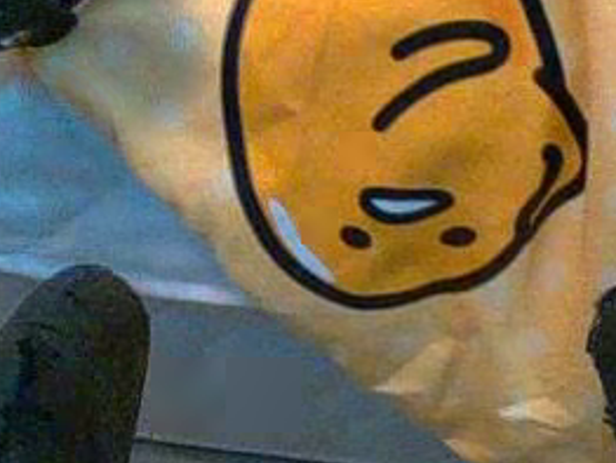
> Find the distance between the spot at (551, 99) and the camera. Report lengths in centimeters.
Approximately 29.1 centimeters.
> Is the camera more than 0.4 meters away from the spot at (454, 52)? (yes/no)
no
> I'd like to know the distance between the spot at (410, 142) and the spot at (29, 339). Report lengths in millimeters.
It comes to 230 millimeters.
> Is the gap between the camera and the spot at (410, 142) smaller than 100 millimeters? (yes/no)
no
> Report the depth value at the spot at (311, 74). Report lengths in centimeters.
30.2 centimeters or so.
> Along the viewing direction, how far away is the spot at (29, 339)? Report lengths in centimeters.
Maybe 8.1 centimeters.
